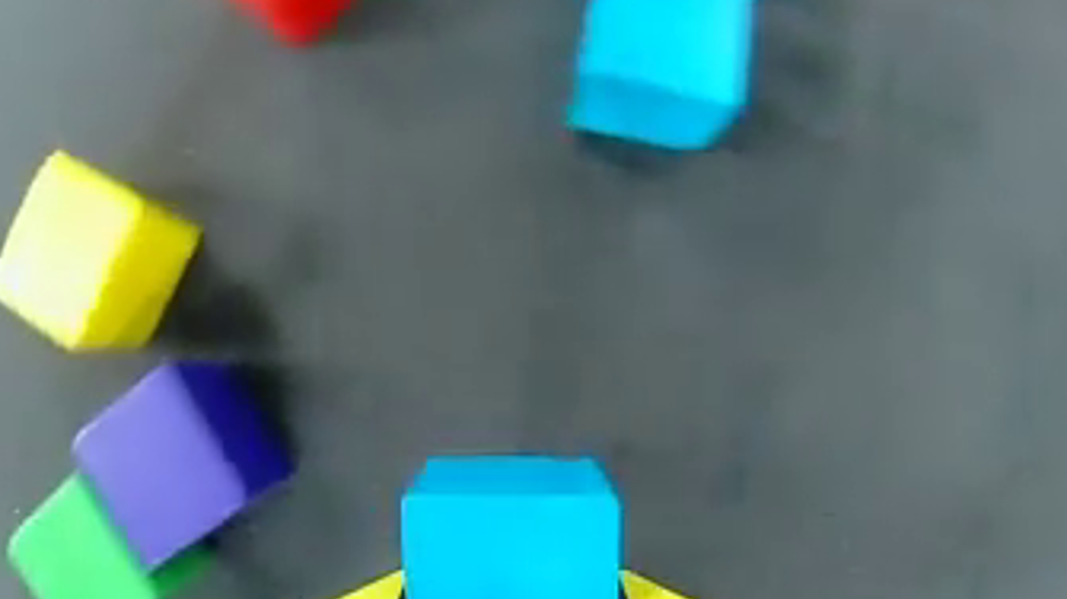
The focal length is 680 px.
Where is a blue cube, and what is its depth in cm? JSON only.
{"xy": [511, 536], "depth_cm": 8.7}
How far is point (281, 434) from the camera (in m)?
0.14
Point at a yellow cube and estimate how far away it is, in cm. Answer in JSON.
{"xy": [93, 256], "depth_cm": 11.1}
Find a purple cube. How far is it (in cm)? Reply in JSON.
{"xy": [179, 454], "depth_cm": 11.0}
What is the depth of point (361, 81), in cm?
14.6
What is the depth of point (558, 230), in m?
0.15
